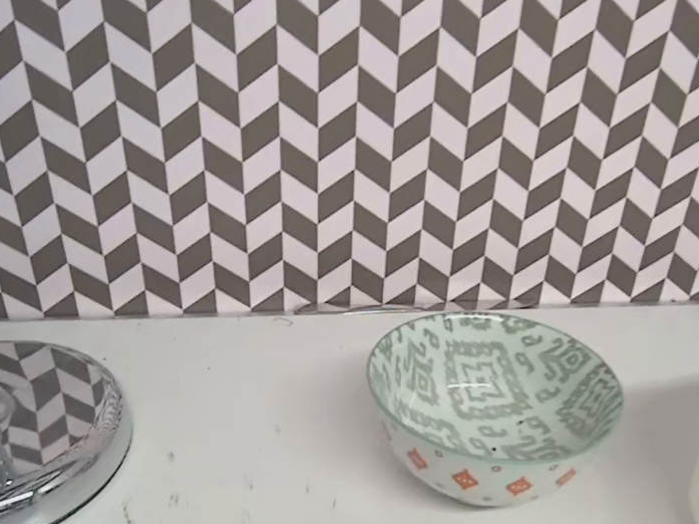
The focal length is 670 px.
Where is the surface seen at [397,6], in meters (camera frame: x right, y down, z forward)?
(0.029, -0.141, 0.450)

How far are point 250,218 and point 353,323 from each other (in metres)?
0.10

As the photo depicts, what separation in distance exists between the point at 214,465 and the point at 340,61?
256 millimetres

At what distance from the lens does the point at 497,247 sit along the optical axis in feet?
1.71

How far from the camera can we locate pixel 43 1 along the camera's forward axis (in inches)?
16.54

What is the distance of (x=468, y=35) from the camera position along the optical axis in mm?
462

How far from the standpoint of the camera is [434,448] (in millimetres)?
282

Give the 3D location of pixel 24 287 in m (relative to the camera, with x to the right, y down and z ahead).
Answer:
(-0.233, 0.021, 0.476)

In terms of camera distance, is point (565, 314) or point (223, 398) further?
point (565, 314)

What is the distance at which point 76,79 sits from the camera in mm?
437

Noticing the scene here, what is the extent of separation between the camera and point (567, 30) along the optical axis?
46.8 centimetres

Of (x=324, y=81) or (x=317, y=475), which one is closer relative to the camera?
(x=317, y=475)

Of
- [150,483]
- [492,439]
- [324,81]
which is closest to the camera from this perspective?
[150,483]

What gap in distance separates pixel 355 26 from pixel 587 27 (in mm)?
148

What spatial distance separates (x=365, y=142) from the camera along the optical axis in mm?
478

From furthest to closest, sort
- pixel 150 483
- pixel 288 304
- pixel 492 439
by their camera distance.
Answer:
pixel 288 304
pixel 492 439
pixel 150 483

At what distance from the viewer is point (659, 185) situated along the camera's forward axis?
20.47 inches

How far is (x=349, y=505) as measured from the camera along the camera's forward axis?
0.31 m

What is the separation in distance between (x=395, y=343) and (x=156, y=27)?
23.8cm

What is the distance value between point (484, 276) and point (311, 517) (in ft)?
0.90

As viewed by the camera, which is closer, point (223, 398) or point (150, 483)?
point (150, 483)

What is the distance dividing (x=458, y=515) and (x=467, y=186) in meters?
0.25

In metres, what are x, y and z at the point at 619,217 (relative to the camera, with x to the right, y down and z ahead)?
(0.201, -0.025, 0.525)
